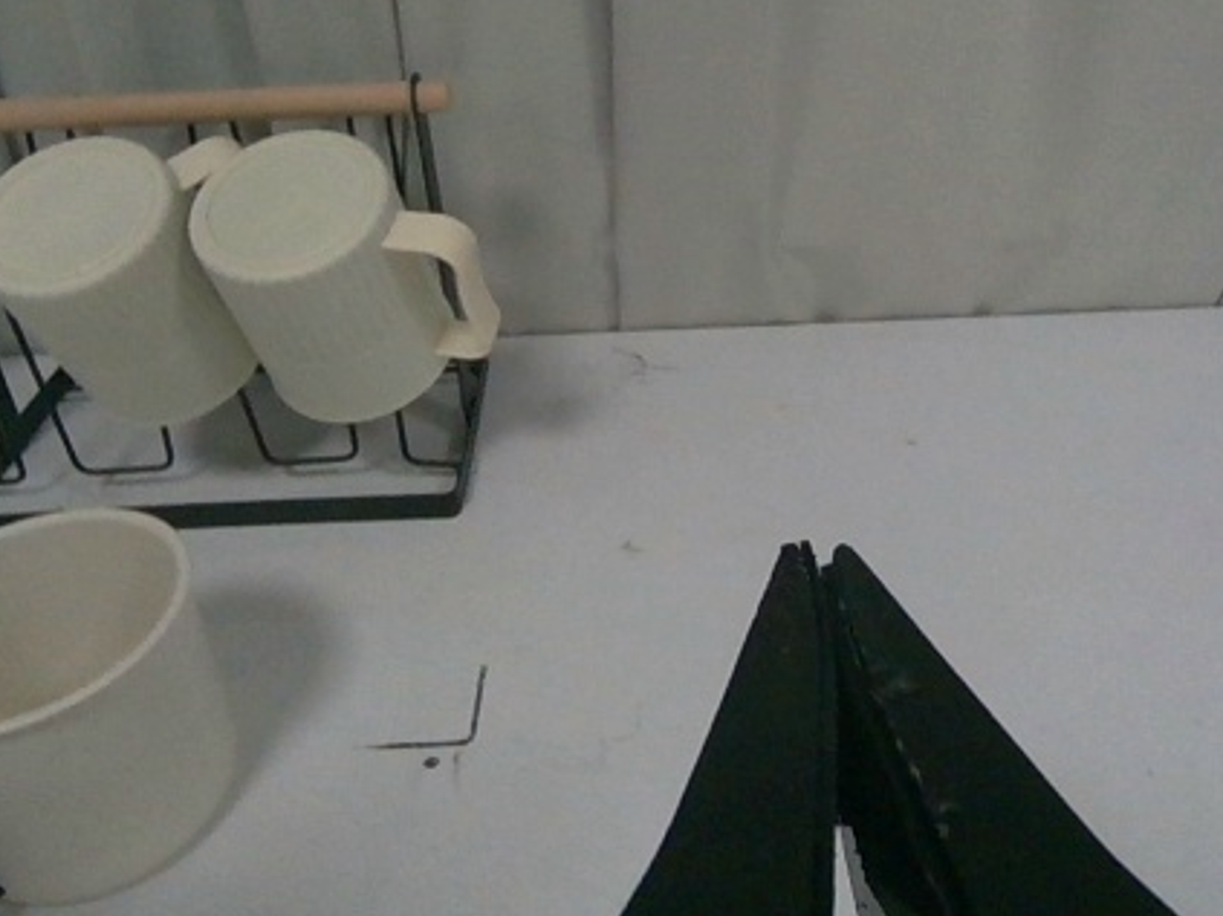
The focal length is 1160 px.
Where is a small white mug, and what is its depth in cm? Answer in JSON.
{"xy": [82, 229], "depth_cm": 41.4}
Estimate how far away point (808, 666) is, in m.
0.08
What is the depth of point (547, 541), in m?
0.50
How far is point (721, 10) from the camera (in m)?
0.52
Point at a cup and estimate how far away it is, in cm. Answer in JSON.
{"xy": [93, 706], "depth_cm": 31.6}
